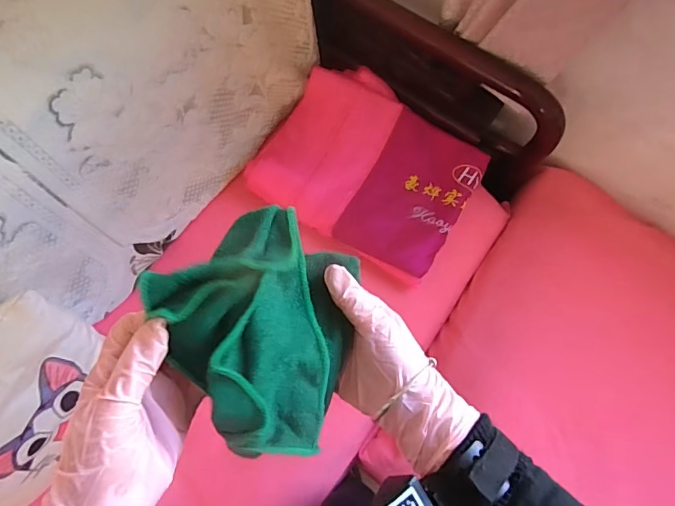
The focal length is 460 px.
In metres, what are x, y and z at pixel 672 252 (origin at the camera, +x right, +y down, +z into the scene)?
(0.742, -0.003, 1.011)

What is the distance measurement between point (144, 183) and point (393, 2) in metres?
0.608

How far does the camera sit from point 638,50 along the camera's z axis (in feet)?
2.422

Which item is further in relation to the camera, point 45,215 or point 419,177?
point 419,177

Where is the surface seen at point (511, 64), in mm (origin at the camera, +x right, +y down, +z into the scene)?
(320, -348, 820)

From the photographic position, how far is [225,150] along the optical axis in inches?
34.37

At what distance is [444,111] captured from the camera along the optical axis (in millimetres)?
932

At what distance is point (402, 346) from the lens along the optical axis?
1.164 feet

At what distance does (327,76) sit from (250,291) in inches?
28.39

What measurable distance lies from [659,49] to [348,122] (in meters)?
0.536

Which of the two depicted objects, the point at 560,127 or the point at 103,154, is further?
the point at 560,127

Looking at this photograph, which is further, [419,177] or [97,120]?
[419,177]

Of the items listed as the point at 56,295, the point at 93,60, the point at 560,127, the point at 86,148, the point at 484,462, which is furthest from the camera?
the point at 560,127

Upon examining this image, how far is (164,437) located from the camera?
0.310 meters

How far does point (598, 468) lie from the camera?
2.780 feet

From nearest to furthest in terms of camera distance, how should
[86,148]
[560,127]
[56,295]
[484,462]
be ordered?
[484,462] → [86,148] → [56,295] → [560,127]

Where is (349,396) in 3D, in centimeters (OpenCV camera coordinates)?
(1.0, 11.4, 37.1)

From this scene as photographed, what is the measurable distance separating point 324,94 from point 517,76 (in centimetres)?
37.0

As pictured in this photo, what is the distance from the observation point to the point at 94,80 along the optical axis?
56.7 cm

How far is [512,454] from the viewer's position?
13.40 inches

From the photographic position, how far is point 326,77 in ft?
2.985

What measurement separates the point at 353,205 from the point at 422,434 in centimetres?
59.5

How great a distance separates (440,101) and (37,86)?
0.708 metres
